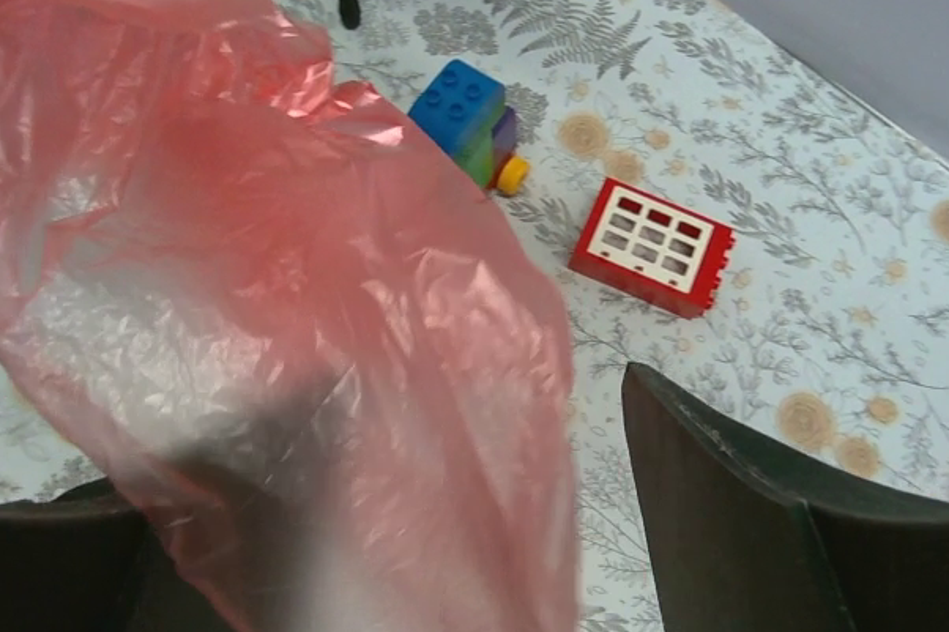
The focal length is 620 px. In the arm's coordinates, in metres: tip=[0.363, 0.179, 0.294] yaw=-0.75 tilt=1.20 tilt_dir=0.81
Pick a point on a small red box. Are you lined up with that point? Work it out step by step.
Small red box: pixel (643, 245)
Going straight down, the gripper lands at: (484, 462)
Offset right in the image: about 0.107 m
Offset up in the image: about 0.141 m
Image right, in the arm's axes = (cos(yaw), sin(yaw)) = (cos(-0.75), sin(-0.75)) = (0.732, -0.682)
Image up, in the arm's axes = (-sin(yaw), cos(yaw)) = (0.682, 0.732)
Move = offset right * image right + offset up * image up = 0.107 * (0.732, -0.682) + 0.141 * (0.682, 0.732) = (0.174, 0.030) m
New position = tip + move = (0.363, 0.179) + (0.174, 0.030) = (0.537, 0.209) m
Length of the move = sqrt(0.174^2 + 0.030^2) = 0.177 m
Lined up (within 0.02 m)? 0.177 >= 0.02, so no
